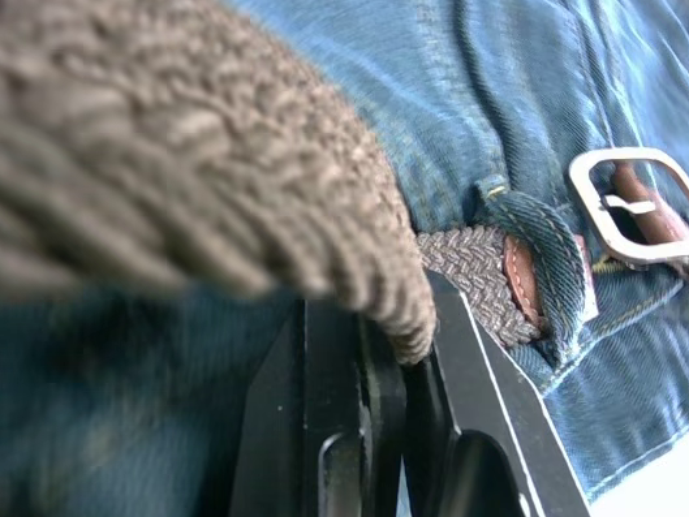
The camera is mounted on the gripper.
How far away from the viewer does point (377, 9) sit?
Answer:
14.2 cm
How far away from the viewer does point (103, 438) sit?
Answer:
7.1 cm
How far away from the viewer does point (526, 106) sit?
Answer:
16.7 cm
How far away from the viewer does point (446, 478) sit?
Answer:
5.9 cm
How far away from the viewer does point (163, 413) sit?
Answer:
7.6 cm
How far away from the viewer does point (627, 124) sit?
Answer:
20.5 cm
